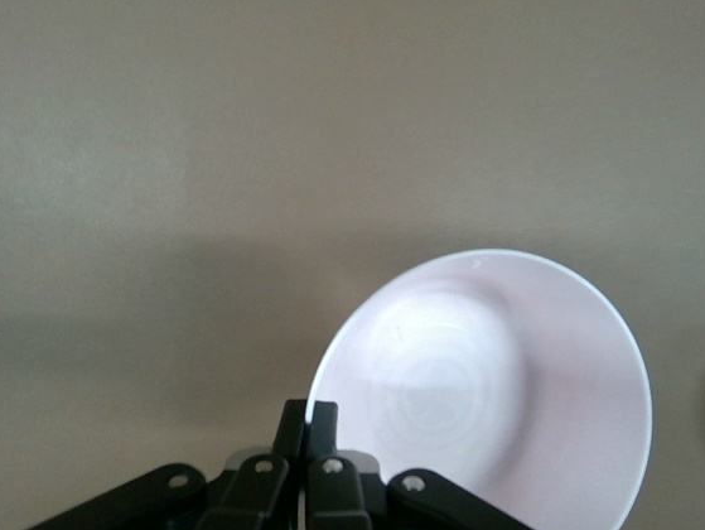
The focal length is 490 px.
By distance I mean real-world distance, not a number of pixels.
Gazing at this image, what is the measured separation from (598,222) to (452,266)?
21.6 centimetres

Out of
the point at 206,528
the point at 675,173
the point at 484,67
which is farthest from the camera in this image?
the point at 675,173

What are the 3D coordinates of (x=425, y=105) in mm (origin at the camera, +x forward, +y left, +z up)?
(319, -47, 104)

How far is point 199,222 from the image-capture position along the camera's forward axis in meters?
0.30

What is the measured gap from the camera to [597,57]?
335 mm

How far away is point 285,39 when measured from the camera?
30.0 centimetres

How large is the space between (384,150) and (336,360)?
0.567 ft

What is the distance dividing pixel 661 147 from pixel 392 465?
304 millimetres

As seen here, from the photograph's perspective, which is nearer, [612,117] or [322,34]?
[322,34]

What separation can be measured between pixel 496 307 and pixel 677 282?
250 millimetres

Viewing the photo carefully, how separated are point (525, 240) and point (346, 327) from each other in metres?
0.21

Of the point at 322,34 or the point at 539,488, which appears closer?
the point at 539,488

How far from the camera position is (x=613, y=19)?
33.4 cm

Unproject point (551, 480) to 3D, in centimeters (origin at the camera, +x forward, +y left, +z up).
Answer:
(17.9, -7.3, -7.8)

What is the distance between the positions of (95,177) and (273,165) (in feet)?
0.35

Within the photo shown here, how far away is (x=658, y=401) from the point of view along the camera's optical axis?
14.61 inches

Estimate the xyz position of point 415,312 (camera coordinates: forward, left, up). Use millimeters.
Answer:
(196, -25, -19)

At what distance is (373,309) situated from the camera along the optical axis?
19.1cm

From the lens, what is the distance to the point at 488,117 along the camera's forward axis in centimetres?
32.7

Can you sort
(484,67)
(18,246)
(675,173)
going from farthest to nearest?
1. (675,173)
2. (484,67)
3. (18,246)

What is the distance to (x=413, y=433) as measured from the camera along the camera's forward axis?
0.20 metres

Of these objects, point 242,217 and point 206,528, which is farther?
point 242,217

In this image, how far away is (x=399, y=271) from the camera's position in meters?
0.33
